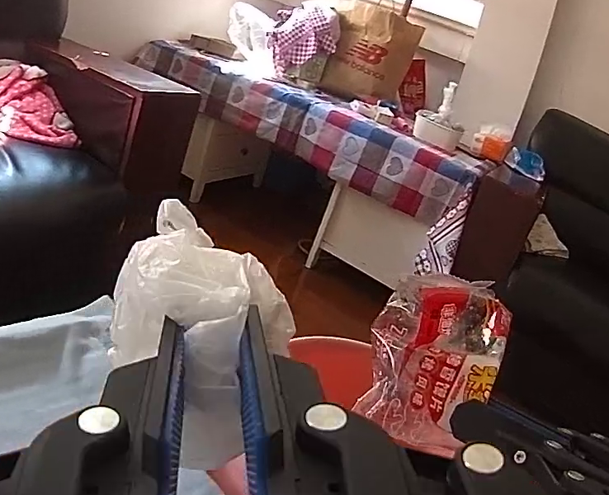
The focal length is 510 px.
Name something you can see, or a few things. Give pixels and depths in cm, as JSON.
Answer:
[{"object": "crumpled white plastic bag", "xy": [197, 289], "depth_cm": 12.8}]

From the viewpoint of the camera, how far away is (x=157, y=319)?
4.92 inches

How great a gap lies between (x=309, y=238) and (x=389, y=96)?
629 millimetres

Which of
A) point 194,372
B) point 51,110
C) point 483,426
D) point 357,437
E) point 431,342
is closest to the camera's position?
point 357,437

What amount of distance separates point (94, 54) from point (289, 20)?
892 millimetres

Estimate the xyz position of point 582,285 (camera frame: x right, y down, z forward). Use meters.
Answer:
(0.830, 0.130, 1.349)

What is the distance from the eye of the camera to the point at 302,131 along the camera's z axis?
1.595 metres

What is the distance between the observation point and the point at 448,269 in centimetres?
139.1

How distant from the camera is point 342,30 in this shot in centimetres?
180.6

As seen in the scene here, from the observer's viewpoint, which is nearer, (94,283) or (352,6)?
(94,283)

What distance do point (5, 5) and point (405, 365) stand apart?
1350 millimetres

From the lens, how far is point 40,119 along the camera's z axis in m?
1.036

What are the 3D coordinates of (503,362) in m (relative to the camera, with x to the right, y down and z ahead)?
(0.587, 0.339, 1.381)

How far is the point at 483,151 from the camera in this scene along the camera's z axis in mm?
1711

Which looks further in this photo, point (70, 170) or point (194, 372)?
point (70, 170)

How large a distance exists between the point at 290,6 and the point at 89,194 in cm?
177.2

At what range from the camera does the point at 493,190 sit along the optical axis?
4.323ft

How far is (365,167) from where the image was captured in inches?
59.88
